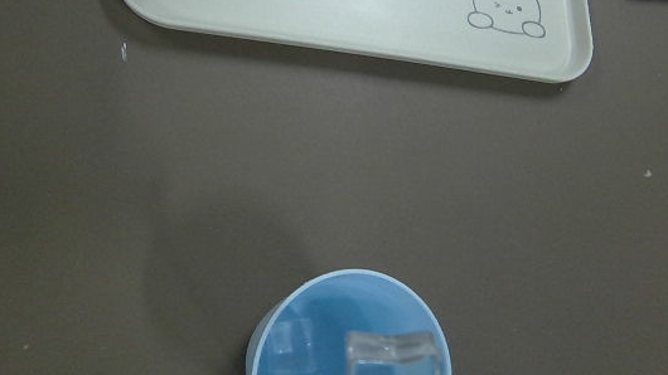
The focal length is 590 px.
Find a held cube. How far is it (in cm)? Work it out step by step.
Location: (391, 366)
Edge pixels: (347, 368), (443, 368)
Apparent size = 443 − 347 = 96 px
Actual size ≈ 3.0 cm
Distance = focal length × actual size / apparent size = 590 × 3.0 / 96 = 18.4 cm
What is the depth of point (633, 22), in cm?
43.6
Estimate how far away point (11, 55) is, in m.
0.29
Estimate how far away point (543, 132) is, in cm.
37.8
